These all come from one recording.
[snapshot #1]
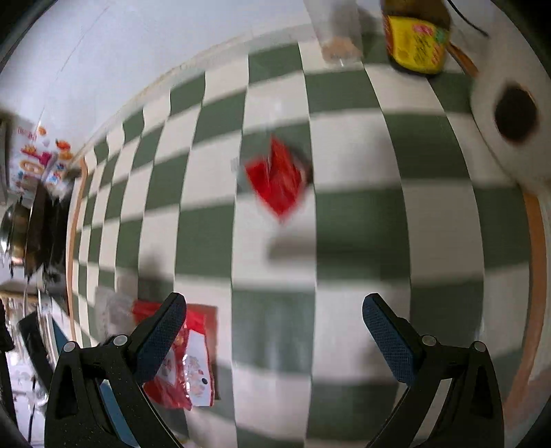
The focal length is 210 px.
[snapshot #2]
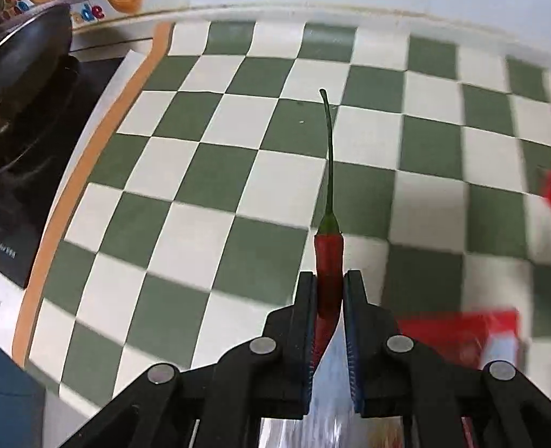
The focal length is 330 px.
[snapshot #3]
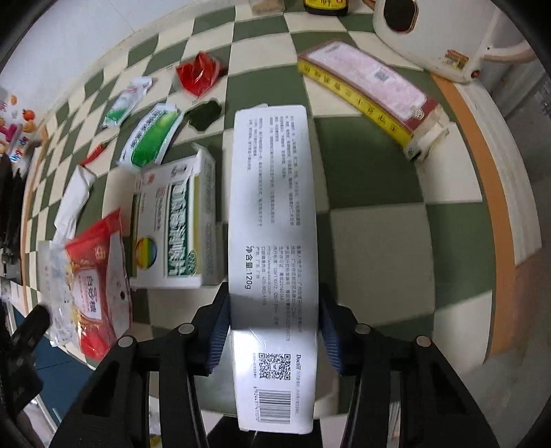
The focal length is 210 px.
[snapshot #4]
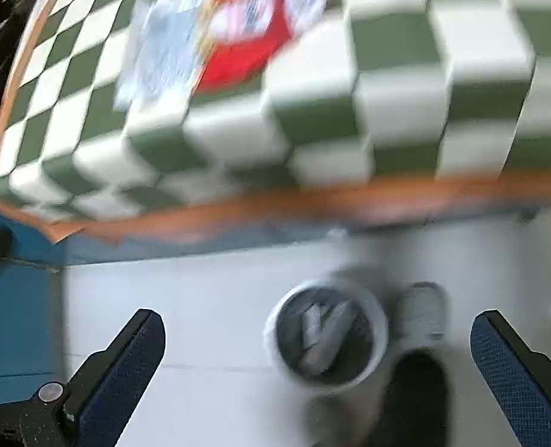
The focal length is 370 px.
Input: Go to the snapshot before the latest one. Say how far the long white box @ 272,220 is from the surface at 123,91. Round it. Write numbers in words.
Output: Twelve inches.
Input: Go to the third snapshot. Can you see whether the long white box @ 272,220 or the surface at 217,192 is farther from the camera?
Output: The surface at 217,192.
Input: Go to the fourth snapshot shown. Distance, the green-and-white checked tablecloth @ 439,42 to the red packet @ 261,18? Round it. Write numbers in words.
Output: Seven inches.
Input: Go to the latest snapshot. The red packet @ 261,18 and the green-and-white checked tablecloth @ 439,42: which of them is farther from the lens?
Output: The red packet.
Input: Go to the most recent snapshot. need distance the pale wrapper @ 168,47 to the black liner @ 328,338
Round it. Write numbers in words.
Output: Twenty-eight inches.
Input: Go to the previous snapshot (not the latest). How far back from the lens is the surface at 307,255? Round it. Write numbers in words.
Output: Four inches.
